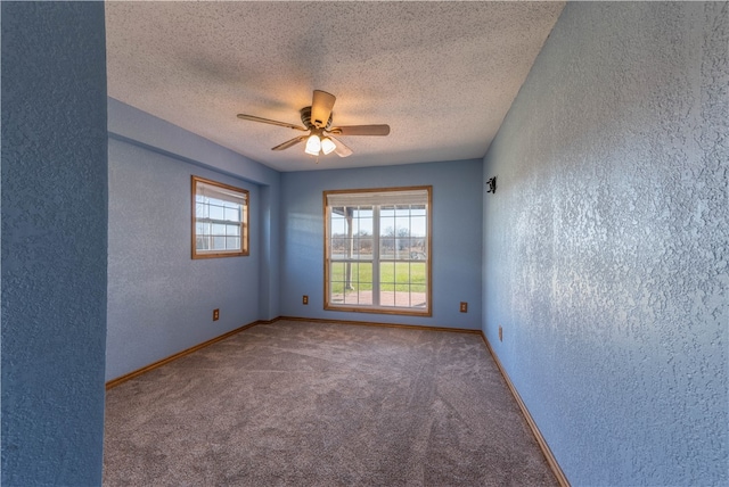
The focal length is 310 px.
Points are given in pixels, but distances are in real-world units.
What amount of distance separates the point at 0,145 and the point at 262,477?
69.5 inches

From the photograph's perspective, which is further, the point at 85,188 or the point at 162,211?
the point at 162,211

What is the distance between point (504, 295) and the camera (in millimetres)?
2822

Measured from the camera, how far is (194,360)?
316 cm

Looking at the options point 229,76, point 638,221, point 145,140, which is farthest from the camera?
point 145,140

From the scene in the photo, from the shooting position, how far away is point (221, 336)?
3830 millimetres

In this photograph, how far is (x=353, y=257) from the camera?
473 centimetres

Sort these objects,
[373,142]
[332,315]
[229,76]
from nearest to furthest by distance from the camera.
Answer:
[229,76]
[373,142]
[332,315]

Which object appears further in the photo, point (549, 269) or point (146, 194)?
point (146, 194)

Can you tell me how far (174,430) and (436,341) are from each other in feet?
8.95

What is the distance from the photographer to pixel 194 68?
199 cm

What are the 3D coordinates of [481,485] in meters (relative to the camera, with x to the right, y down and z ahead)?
(0.58, 1.21, 1.55)

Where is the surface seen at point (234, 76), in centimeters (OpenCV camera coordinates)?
(-87, -111, 207)

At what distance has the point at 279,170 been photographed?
4.71 meters

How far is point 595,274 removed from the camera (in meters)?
1.21

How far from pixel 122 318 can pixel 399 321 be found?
10.3 ft

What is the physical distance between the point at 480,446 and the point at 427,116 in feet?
8.18

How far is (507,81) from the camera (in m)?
2.13

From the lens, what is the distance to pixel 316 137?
2363mm

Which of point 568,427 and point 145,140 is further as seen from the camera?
point 145,140

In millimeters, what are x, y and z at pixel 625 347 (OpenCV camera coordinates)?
(862, 344, 1023)

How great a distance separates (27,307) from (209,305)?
135 inches

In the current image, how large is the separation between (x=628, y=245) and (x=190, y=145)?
355 cm
